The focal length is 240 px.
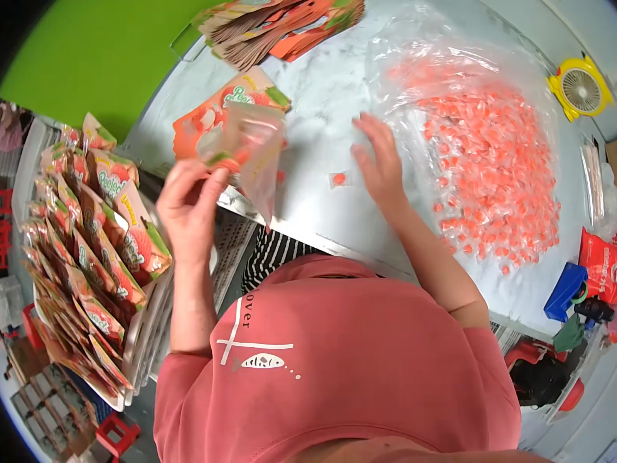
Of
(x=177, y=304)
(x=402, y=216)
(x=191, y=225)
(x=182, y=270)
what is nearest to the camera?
(x=191, y=225)

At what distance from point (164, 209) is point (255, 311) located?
6.13 inches

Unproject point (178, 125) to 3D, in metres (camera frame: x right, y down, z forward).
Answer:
(-0.299, -0.239, 0.440)

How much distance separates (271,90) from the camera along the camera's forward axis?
0.432 meters

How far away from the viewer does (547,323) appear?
1.450 feet

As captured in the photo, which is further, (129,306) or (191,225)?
(129,306)

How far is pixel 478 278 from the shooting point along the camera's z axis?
0.464m

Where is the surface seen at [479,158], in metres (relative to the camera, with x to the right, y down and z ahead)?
(0.367, -0.165, 0.400)

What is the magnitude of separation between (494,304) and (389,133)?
0.521 metres

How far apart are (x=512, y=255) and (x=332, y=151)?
20.58 inches

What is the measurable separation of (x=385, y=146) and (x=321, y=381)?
314mm

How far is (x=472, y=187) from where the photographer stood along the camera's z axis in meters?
0.406

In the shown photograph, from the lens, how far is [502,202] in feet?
1.254

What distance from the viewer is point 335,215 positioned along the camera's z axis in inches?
18.08

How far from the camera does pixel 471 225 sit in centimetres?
41.9

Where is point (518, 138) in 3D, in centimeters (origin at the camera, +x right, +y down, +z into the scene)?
(44.5, -21.2, 32.8)

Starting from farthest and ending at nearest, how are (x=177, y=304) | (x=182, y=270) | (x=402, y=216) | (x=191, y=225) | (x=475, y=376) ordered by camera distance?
(x=402, y=216) → (x=177, y=304) → (x=182, y=270) → (x=191, y=225) → (x=475, y=376)

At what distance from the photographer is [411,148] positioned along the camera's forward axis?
44.4 centimetres

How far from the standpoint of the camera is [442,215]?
449 mm

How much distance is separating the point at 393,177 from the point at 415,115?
0.806ft

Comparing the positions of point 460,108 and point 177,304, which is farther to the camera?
point 460,108

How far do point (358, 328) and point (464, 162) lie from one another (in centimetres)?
41.3

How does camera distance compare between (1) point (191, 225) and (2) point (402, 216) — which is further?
(2) point (402, 216)
